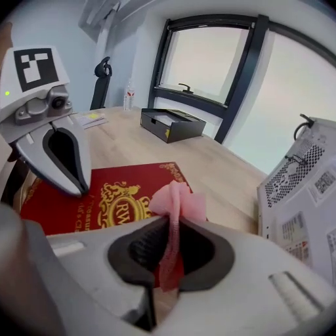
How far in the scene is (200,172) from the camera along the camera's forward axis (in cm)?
27.0

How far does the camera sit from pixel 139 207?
122 millimetres

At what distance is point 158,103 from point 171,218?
127.0 cm

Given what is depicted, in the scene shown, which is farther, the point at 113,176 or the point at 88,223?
the point at 113,176

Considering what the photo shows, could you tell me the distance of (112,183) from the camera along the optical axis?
5.58 inches

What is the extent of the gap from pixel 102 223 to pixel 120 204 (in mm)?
33

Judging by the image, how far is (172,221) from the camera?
0.10m

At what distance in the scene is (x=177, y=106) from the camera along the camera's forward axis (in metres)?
0.92

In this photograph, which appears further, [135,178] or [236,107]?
[236,107]

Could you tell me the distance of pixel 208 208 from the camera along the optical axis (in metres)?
0.19

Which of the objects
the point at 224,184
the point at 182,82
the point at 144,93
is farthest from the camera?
the point at 144,93

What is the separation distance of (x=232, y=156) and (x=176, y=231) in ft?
1.44

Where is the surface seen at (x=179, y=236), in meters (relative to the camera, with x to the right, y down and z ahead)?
(0.012, 0.075, 0.095)

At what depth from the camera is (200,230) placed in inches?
2.88

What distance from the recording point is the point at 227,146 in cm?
77.5

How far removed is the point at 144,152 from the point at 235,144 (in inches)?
31.18

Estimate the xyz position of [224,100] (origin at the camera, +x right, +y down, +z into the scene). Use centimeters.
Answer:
(45.7, -55.2, 63.8)

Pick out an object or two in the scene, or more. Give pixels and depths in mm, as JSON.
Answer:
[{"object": "cloth", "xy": [178, 196], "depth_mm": 111}]
